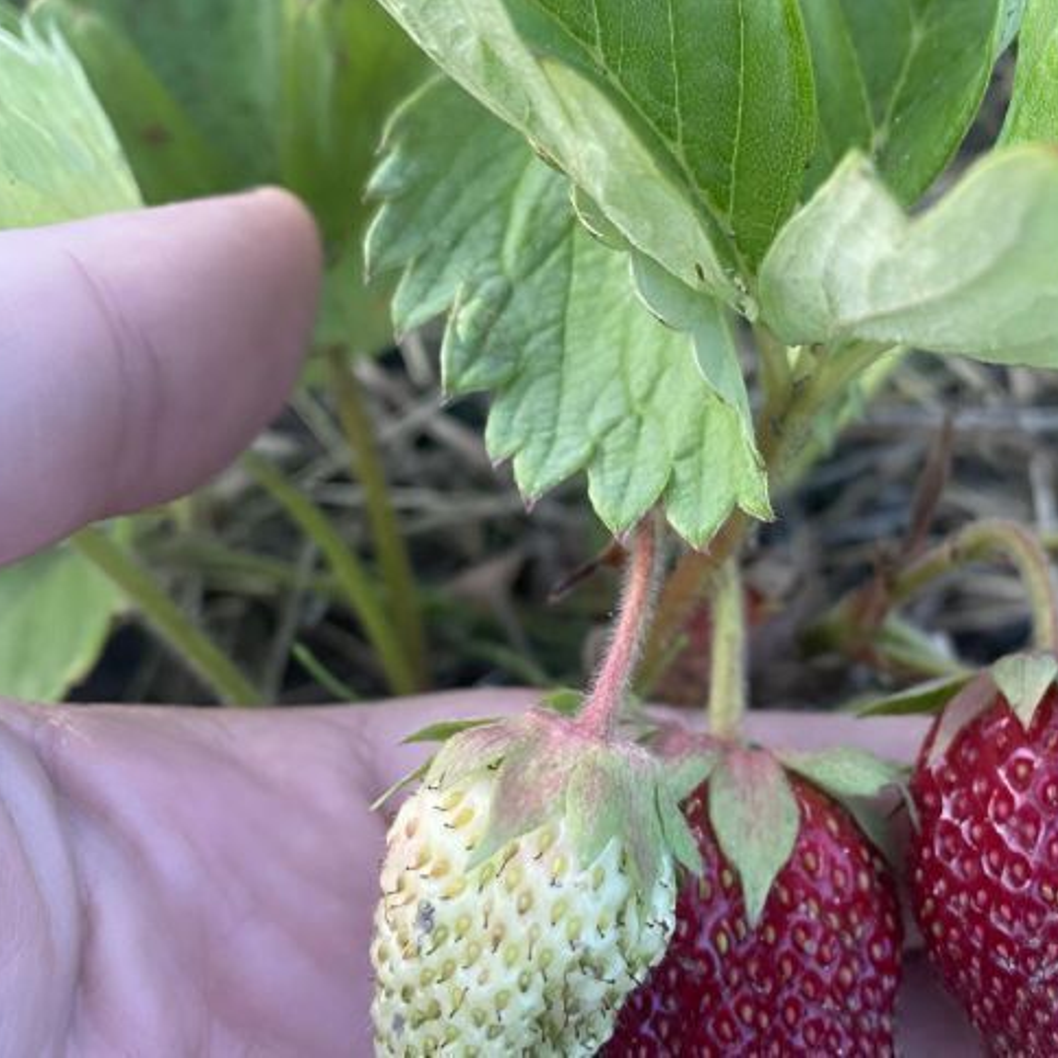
How far away from the viewer does the pink stem @ (624, 639) sit (centimetres)? About 16.5 centimeters.
depth check: the hairy stem @ (379, 514) vs the green plant stalk @ (779, 457), which is farther The hairy stem.
Width of the pink stem @ (624, 639) please. In centimetres, please. About 0.2 centimeters.
Could you tell me the width of the green plant stalk @ (779, 457) (centimetres)? About 0.4 centimeters.
